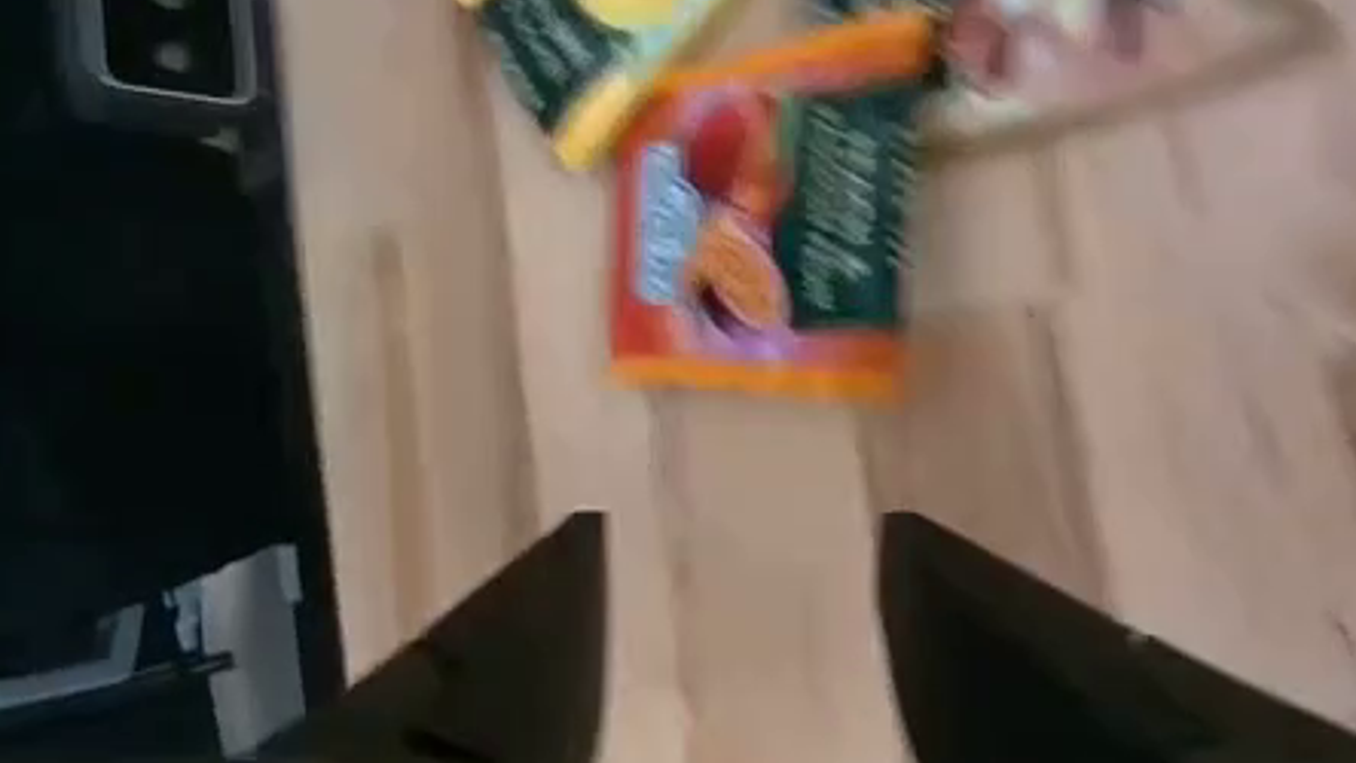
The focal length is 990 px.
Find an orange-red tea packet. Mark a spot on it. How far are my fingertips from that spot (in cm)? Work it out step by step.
Where the fingertips would meet: pixel (760, 550), depth ≈ 10.9 cm
Orange-red tea packet: pixel (774, 135), depth ≈ 18.1 cm
Ahead = object depth - fingertip depth = 18.1 - 10.9 = 7.2 cm
Right of the fingertips ≈ 1.0 cm
Down from the fingertips ≈ -6.3 cm
Straight-line distance = √(ahead² + right² + down²) = √(7.2² + 1.0² + (-6.3)²) = 9.6 cm
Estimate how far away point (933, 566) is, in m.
0.089
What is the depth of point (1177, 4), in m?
0.141
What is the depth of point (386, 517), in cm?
28.0
